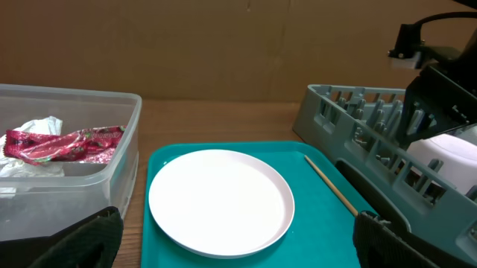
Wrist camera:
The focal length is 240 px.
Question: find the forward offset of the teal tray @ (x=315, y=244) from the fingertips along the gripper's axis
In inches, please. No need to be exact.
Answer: Something like 5 in.

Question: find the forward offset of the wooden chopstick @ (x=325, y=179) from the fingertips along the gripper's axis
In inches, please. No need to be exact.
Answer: Something like 10 in.

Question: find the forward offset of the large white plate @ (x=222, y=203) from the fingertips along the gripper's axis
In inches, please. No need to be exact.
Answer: Something like 7 in.

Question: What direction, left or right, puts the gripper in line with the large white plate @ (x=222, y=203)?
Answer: left

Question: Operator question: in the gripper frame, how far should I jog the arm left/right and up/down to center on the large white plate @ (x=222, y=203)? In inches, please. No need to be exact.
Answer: Go 1 in left and 6 in down.

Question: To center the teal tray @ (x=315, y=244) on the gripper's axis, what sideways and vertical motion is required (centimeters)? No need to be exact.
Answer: To line the gripper up with the teal tray @ (x=315, y=244) in its own frame, it should move 9 cm right and 18 cm down.

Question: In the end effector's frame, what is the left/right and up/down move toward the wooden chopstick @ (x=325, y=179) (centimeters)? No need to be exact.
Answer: Move the gripper 14 cm right and 17 cm down.

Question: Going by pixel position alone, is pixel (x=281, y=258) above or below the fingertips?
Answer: Pixel (x=281, y=258) appears below the fingertips in the image.

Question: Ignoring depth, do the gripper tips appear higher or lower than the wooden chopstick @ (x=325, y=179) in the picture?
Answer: The gripper tips are lower in the picture.

